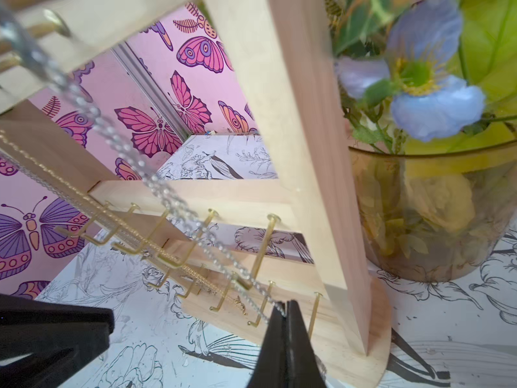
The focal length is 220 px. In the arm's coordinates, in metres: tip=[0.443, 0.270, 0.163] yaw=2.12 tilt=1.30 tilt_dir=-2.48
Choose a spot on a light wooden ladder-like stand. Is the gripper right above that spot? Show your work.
Light wooden ladder-like stand: pixel (274, 34)
Going straight down, the gripper lands at: (343, 374)
Gap right in the picture ≈ 0.031 m, after correcting for the viewing angle (in raw pixels, the point is left of the landing spot)
Gap up in the picture ≈ 0.010 m
Picture right, in the arm's axes = (cos(yaw), sin(yaw)) = (cos(2.12), sin(2.12)) = (-0.522, 0.853)
Picture up, in the arm's axes = (-sin(yaw), cos(yaw)) = (-0.853, -0.522)
Move = gap right * picture right + gap up * picture up = 0.031 * (-0.522, 0.853) + 0.010 * (-0.853, -0.522) = (-0.025, 0.021) m
Goal = tip + move = (0.443, 0.270) + (-0.025, 0.021) = (0.418, 0.291) m
Length of the move = sqrt((-0.025)^2 + 0.021^2) = 0.033 m
Lined up (within 0.02 m)? 0.033 >= 0.02, so no
